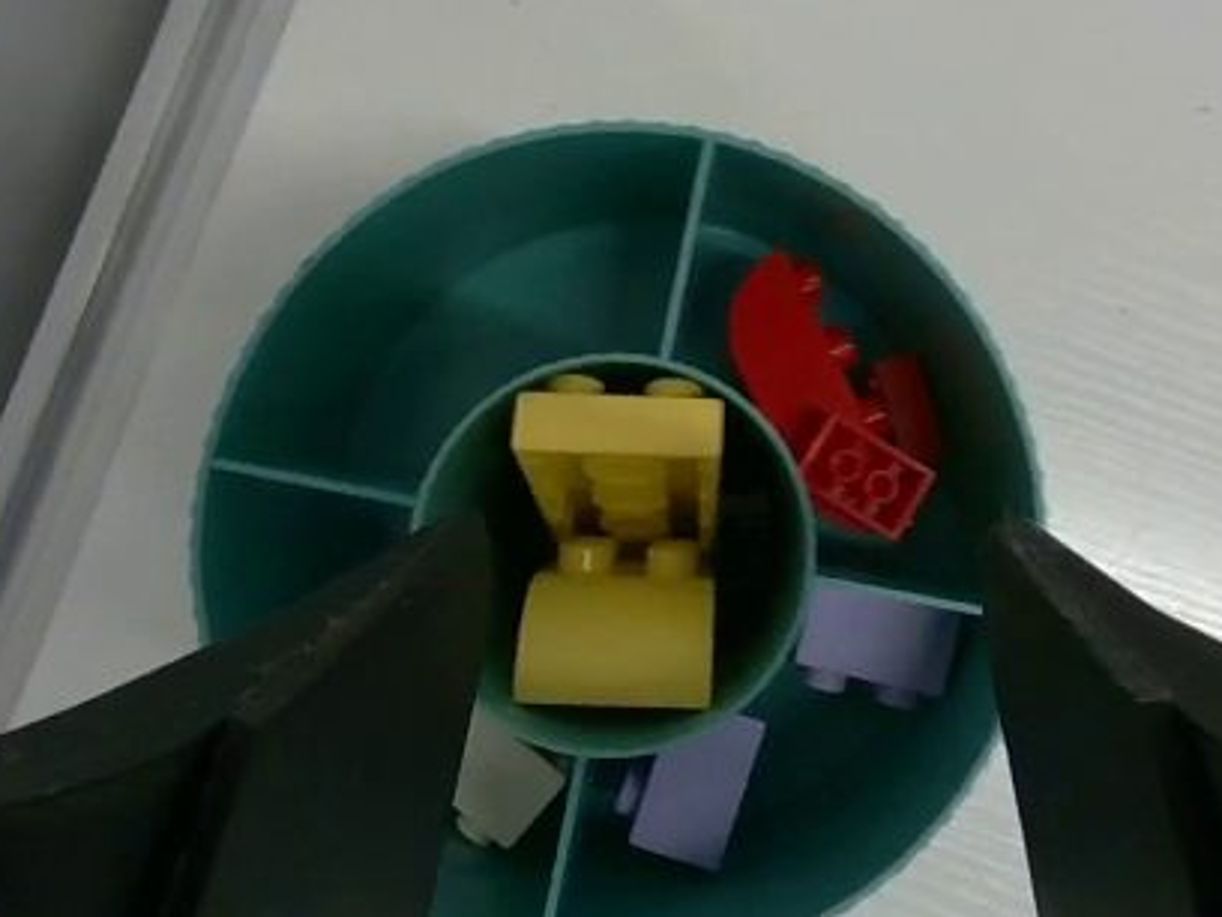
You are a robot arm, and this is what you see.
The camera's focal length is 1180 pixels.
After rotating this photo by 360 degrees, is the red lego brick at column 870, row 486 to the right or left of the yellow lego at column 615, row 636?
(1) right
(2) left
(1) right
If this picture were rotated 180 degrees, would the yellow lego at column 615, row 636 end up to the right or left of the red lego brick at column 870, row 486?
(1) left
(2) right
(2) right
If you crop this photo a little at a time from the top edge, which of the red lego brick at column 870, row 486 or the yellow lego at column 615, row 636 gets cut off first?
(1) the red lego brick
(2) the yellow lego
(1) the red lego brick
